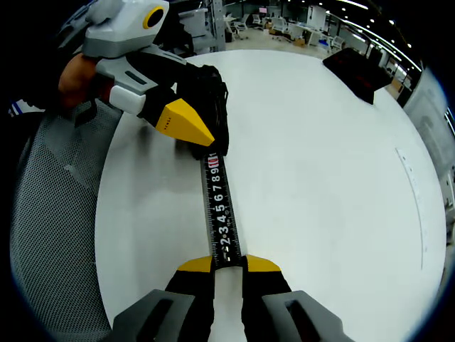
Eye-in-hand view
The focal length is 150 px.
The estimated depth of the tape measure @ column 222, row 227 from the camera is 12 cm.
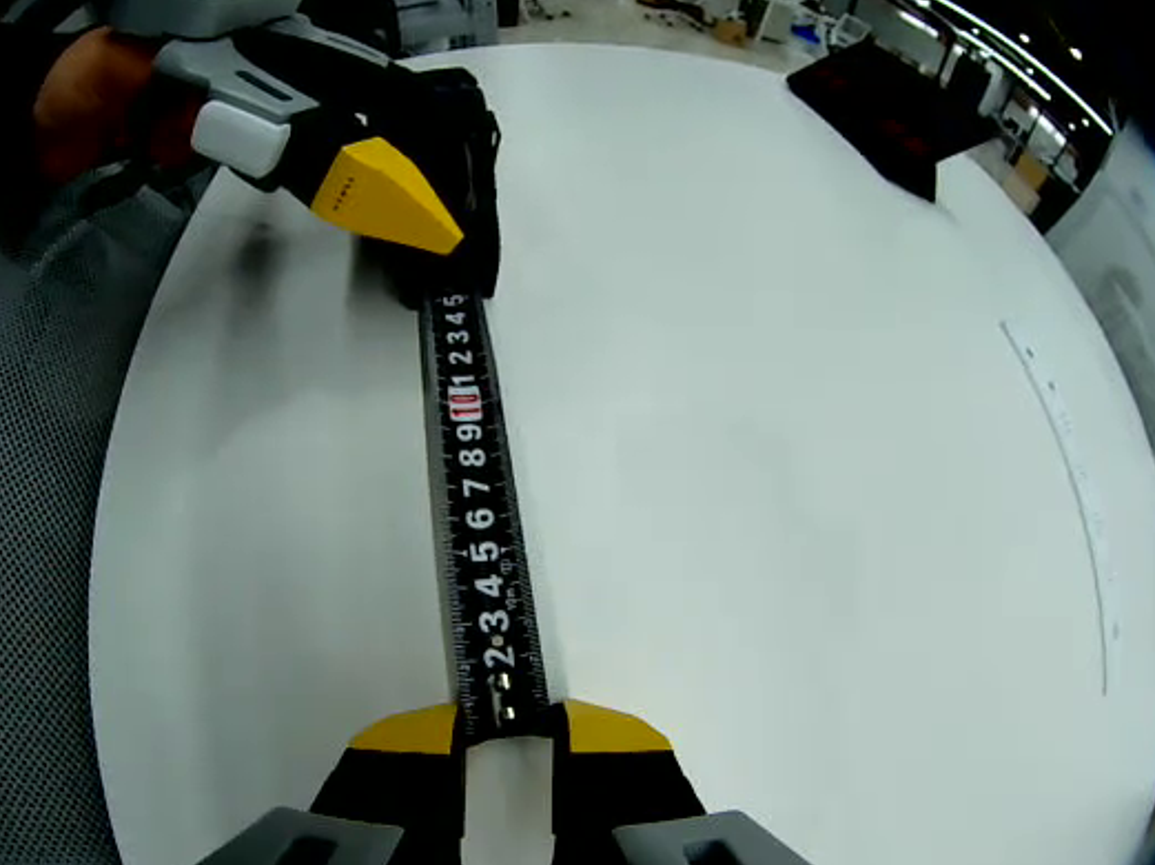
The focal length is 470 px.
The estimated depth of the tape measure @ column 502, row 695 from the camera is 11 cm.
